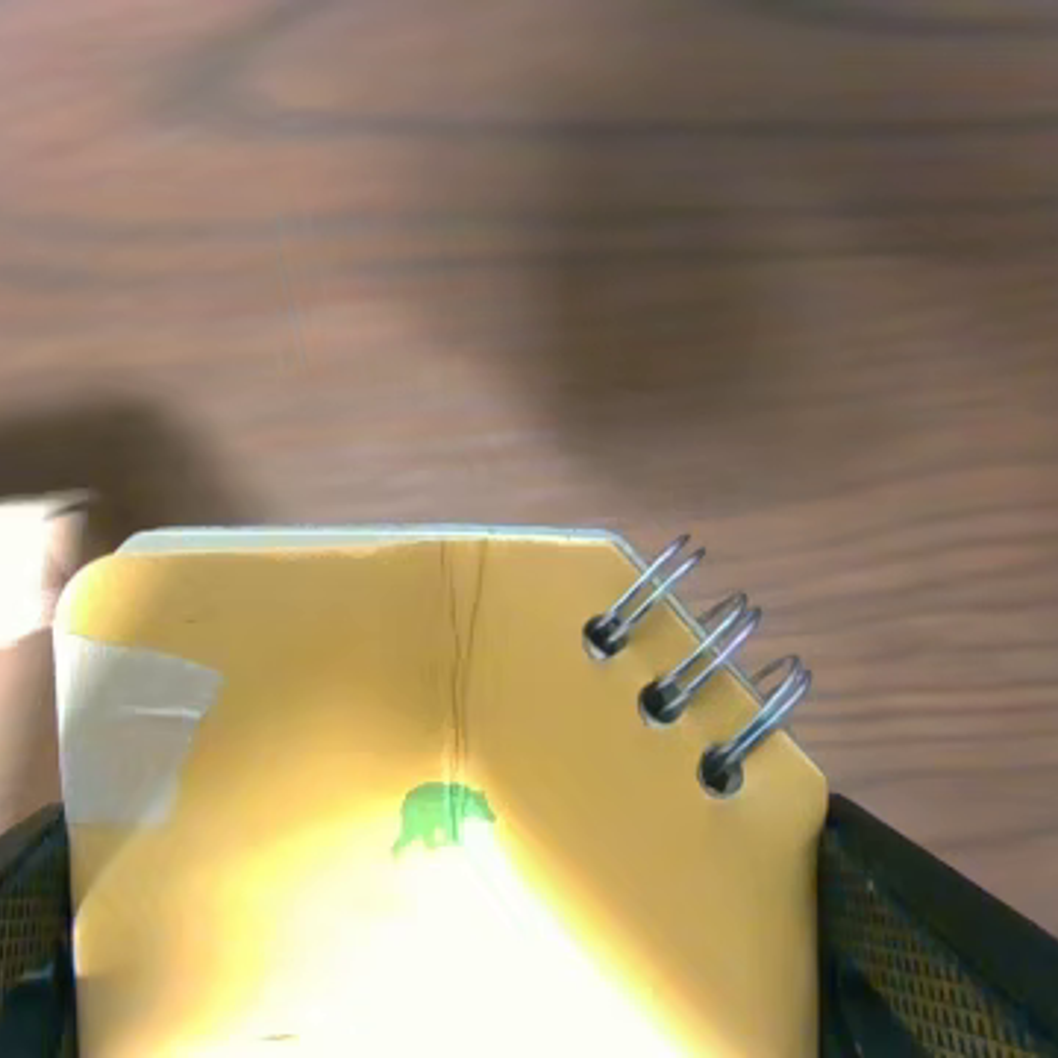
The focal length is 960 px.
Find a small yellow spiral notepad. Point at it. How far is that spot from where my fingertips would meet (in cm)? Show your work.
Where the fingertips would meet: pixel (453, 875), depth ≈ 9.5 cm
Small yellow spiral notepad: pixel (501, 938), depth ≈ 9.2 cm
Forward = object depth − fingertip depth = 9.2 − 9.5 = -0.3 cm
Right of the fingertips ≈ 0.5 cm
Down from the fingertips ≈ 0.5 cm
Total distance = √(forward² + right² + down²) = √((-0.3)² + 0.5² + 0.5²) = 0.8 cm
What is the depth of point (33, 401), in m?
0.242
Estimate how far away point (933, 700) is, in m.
0.219
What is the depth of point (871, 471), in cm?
21.7
